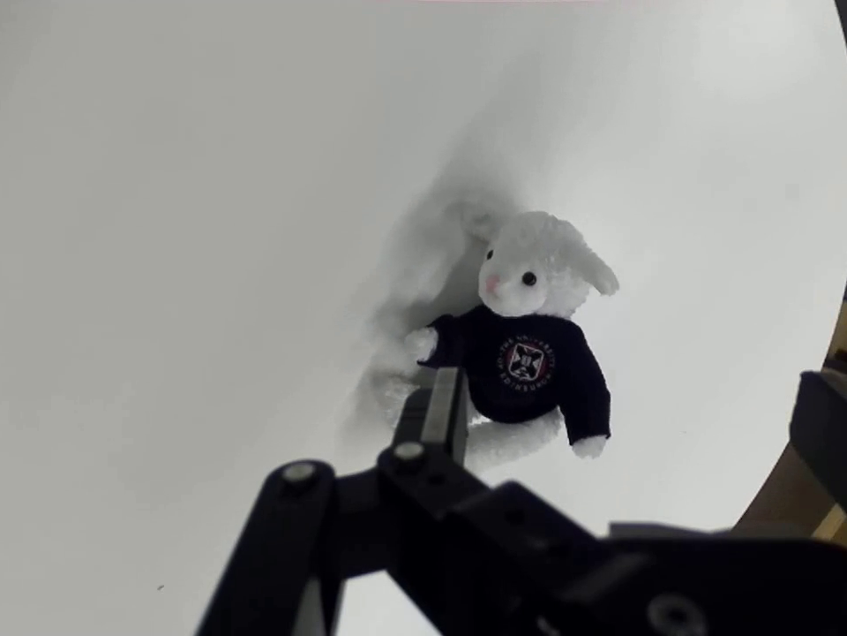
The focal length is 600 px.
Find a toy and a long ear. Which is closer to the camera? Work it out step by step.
Toy: pixel (514, 341), depth ≈ 58.2 cm
Long ear: pixel (593, 270), depth ≈ 52.5 cm
Depths: 52.5 < 58.2
Answer: long ear
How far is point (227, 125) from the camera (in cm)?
48.5
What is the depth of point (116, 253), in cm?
48.5
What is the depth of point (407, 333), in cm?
61.7
